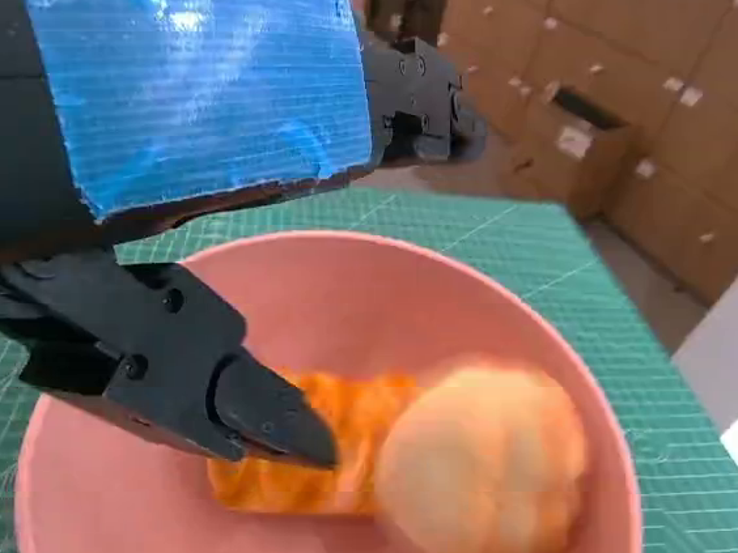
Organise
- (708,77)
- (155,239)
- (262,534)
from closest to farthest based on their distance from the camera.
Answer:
(262,534) → (155,239) → (708,77)

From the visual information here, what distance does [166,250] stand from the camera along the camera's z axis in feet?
1.179

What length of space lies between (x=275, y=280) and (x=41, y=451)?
12.3 cm

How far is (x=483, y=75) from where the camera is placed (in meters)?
2.231

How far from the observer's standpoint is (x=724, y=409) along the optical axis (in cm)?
83.1

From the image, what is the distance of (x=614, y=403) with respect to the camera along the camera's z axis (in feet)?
1.049

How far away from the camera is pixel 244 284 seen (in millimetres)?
238

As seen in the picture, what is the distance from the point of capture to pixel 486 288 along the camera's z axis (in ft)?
0.787

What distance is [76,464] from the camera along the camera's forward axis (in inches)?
6.24

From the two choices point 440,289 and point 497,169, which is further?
point 497,169

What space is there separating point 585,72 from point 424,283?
1.867m

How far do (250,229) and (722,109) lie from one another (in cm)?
159.7

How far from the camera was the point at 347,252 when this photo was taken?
0.830ft

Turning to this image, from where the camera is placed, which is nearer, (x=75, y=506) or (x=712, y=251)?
(x=75, y=506)

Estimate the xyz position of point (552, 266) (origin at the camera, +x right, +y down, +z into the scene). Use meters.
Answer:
(0.153, -0.009, 0.424)

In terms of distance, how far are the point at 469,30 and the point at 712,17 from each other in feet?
3.441

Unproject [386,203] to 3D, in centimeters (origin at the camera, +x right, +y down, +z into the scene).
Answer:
(1.6, -6.5, 45.3)
